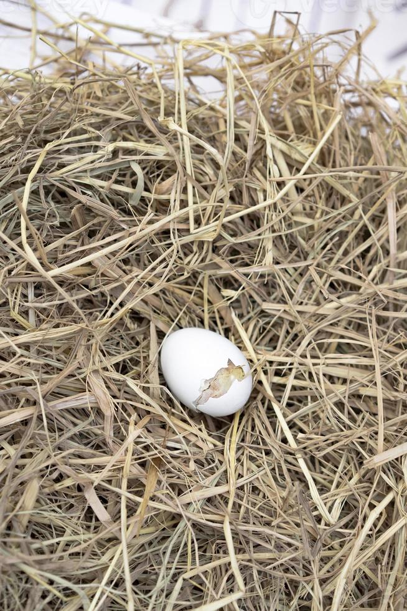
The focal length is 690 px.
- Determine the physical width of the white egg near <206, 371>. I need it in cm.
- I'd estimate 4.2 cm.
